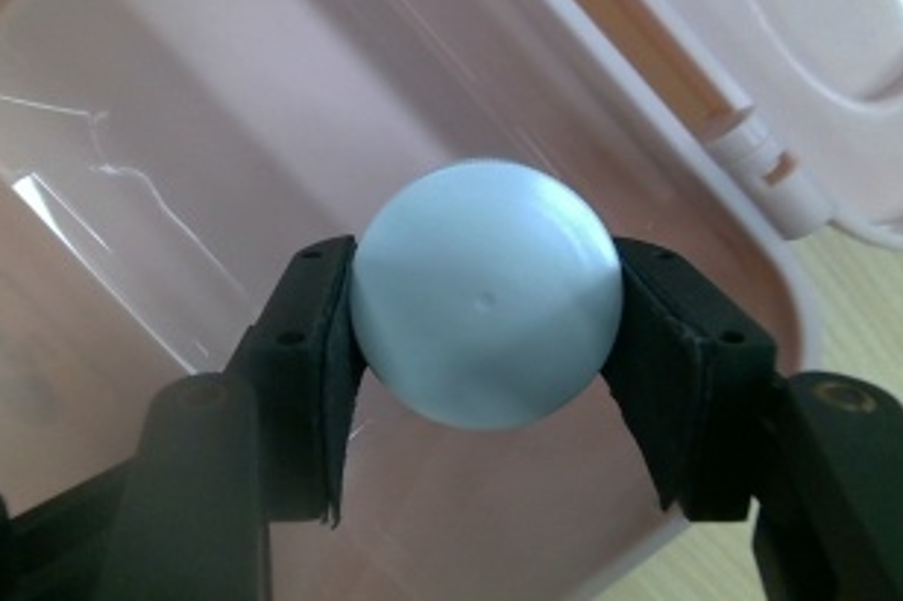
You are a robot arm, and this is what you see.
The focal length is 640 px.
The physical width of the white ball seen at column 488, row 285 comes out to 3.8 cm.
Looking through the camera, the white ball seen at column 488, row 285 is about 8.8 cm away.
